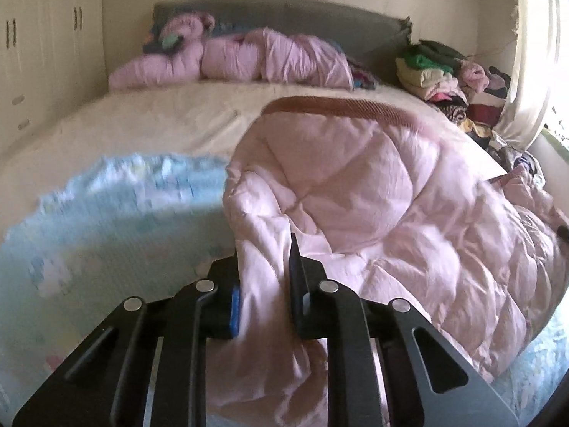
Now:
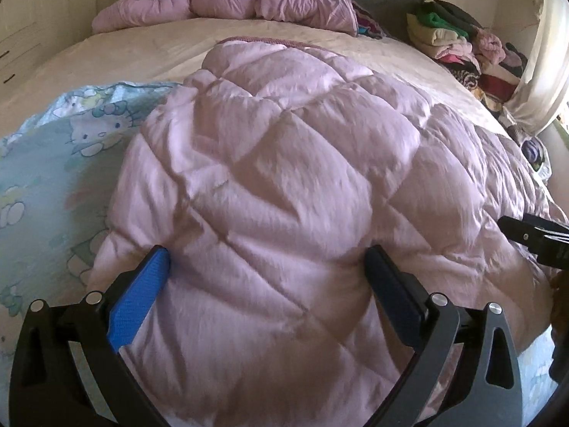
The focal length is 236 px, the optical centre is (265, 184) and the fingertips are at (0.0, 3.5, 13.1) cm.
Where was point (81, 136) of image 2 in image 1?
[145, 203]
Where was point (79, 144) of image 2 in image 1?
[146, 210]
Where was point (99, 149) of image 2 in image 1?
[171, 216]
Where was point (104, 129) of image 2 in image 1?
[167, 198]
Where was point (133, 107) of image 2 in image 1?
[192, 182]
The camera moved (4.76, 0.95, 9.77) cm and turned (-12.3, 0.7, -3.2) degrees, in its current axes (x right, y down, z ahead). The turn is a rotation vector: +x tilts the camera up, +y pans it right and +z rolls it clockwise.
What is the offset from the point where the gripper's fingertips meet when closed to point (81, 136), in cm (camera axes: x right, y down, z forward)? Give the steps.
Same point in image 1: (145, 203)
Lens distortion: too large to triangulate
Depth: about 22.7 cm
Right of the camera: about -23.3 cm
Down from the camera: about -6.0 cm
From the fingertips = (right, down, depth) - fingertips = (-23.3, -6.0, 22.7) - (0.0, 3.5, 13.1) = (-23.3, -9.5, 9.6) cm
Would closing now pinch that exact spot? no
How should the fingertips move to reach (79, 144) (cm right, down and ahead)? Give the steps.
Same point in image 1: (146, 210)
Lens distortion: too large to triangulate
Depth: about 21.8 cm
Right of the camera: about -22.5 cm
Down from the camera: about -4.8 cm
From the fingertips = (right, down, depth) - fingertips = (-22.5, -4.8, 21.8) - (0.0, 3.5, 13.1) = (-22.5, -8.3, 8.7) cm
Would closing now pinch that exact spot? no
